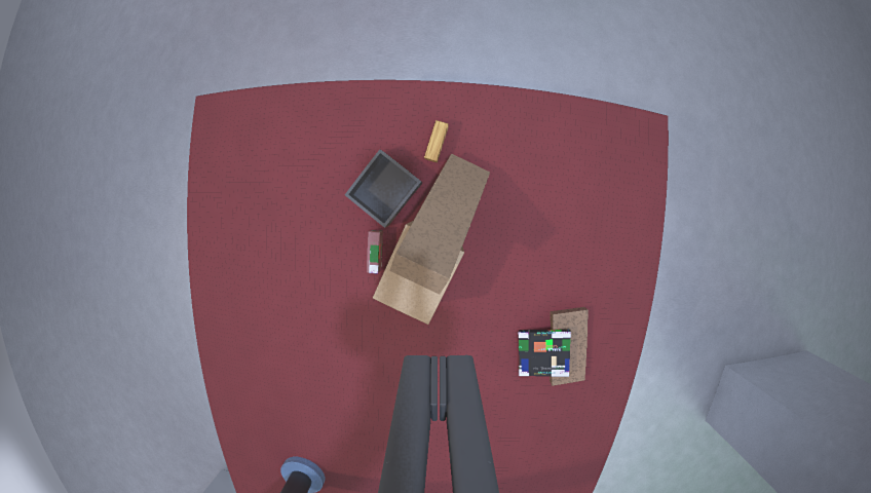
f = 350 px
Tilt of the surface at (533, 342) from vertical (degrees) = 73°
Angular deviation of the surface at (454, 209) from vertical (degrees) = 42°
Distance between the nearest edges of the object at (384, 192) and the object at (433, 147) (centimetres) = 3 cm
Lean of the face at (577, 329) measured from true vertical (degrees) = 90°
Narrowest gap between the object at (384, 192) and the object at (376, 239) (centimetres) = 1 cm
